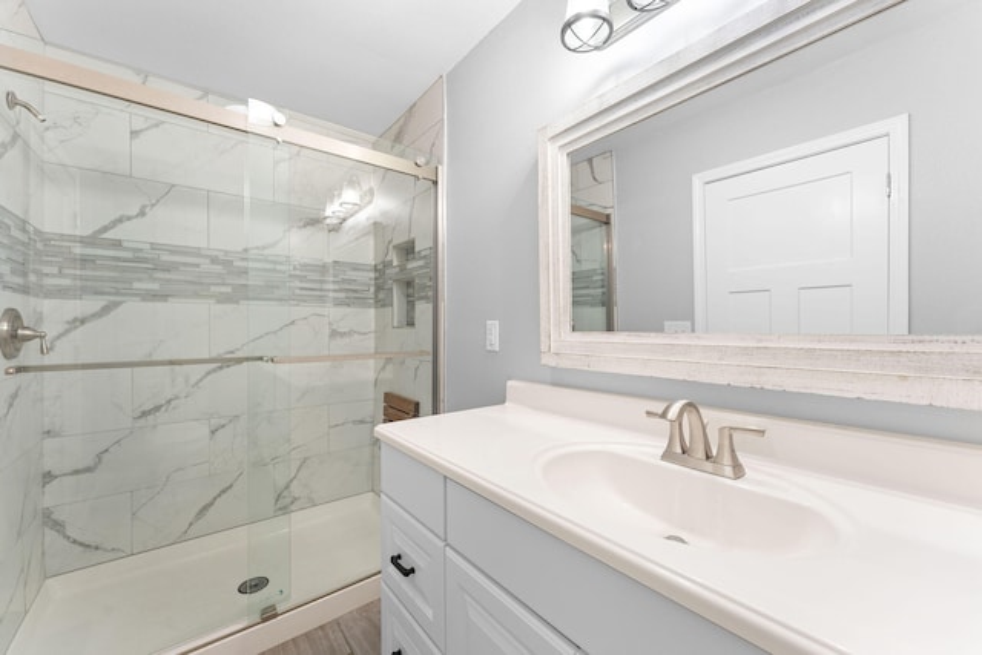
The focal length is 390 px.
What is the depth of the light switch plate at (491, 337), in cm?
150.2
